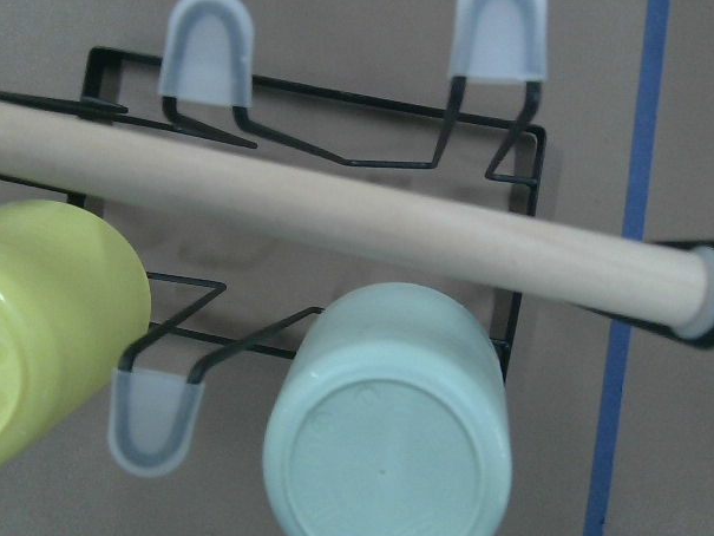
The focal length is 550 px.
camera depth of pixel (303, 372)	0.129 meters
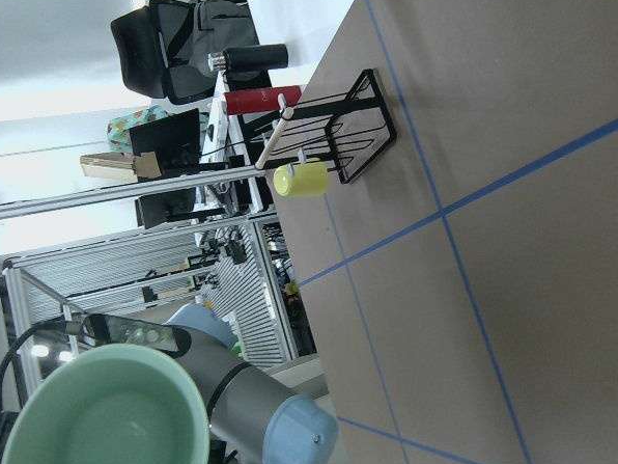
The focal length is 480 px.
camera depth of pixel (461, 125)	0.645 meters
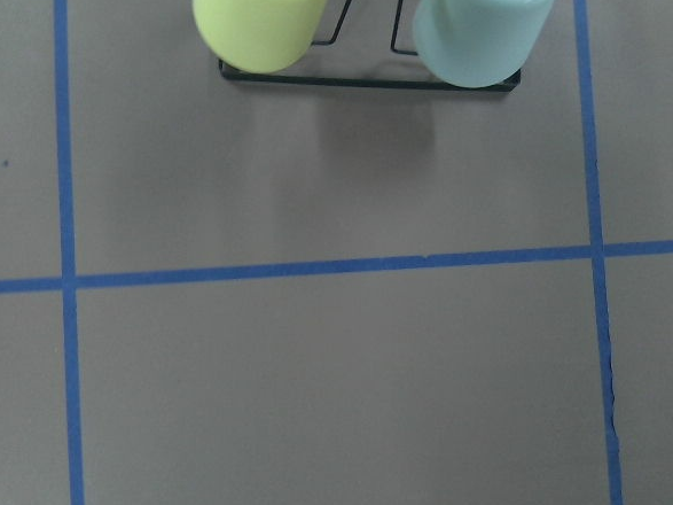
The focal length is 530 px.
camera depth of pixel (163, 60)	0.409 meters
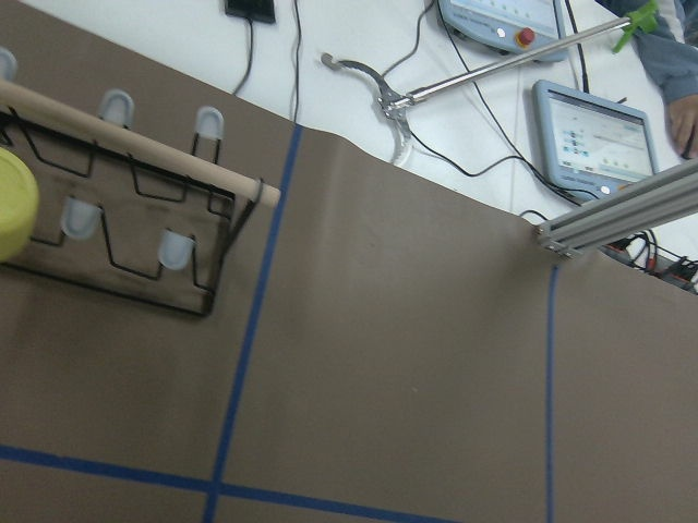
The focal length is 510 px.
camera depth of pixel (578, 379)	0.683 meters
